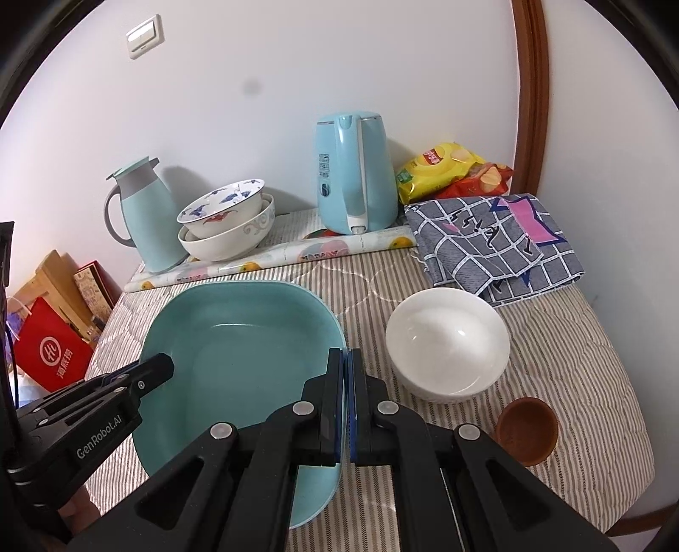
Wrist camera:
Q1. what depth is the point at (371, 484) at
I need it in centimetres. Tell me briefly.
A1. The z-distance from the camera to the point at (371, 484) is 19.1 cm.

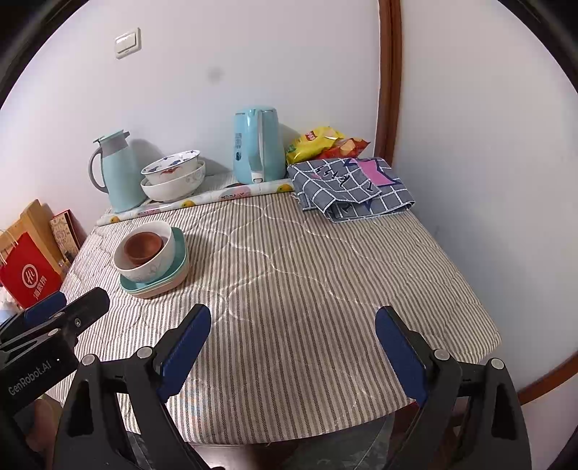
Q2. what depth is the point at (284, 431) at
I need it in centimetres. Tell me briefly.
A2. The z-distance from the camera to the point at (284, 431) is 18.8 cm.

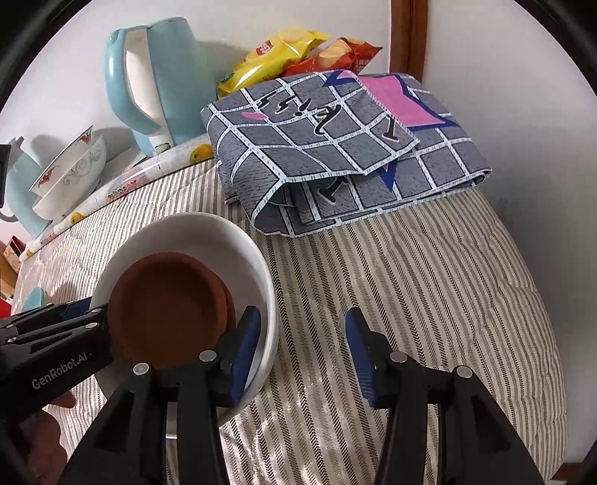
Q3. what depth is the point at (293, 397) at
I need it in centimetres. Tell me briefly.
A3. The z-distance from the camera to the point at (293, 397) is 12.2 cm.

